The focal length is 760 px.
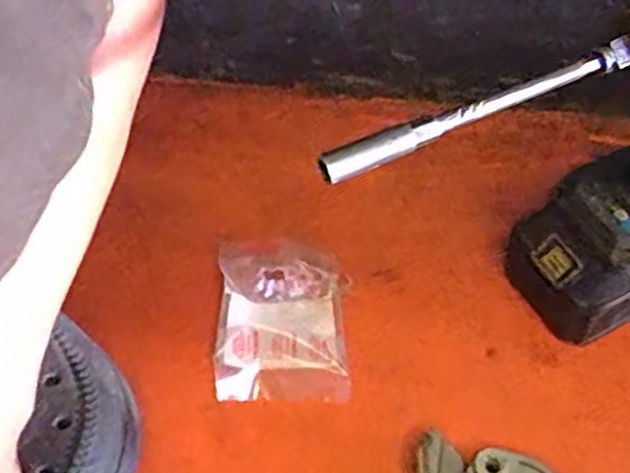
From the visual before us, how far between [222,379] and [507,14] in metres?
0.319

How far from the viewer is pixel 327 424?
0.455 meters

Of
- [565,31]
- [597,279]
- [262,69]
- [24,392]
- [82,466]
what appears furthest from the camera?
[262,69]

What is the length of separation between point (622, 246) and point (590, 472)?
0.132m

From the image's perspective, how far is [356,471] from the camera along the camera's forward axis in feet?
1.433

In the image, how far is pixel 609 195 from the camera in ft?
1.469

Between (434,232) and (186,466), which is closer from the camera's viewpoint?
(186,466)

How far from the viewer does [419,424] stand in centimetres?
45.6

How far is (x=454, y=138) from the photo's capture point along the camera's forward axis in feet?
1.944

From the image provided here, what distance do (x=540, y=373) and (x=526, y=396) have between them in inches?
0.73

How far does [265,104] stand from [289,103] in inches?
0.76

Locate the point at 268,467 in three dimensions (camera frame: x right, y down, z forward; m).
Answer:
(-0.026, 0.130, 0.437)

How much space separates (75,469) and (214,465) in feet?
0.254

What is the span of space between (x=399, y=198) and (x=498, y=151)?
0.095 metres

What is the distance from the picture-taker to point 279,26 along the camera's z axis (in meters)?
0.576

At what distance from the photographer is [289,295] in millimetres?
484

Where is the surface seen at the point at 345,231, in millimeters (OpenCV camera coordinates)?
(22, -4, 539)

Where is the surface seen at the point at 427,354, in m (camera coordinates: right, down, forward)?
(0.073, 0.076, 0.484)

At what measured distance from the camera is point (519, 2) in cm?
51.6

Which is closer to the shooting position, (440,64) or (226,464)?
(226,464)

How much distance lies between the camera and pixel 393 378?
1.562 feet

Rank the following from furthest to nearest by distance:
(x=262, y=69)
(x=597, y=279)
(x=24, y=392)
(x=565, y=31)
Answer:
(x=262, y=69) > (x=565, y=31) > (x=597, y=279) > (x=24, y=392)

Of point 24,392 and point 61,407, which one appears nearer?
point 24,392
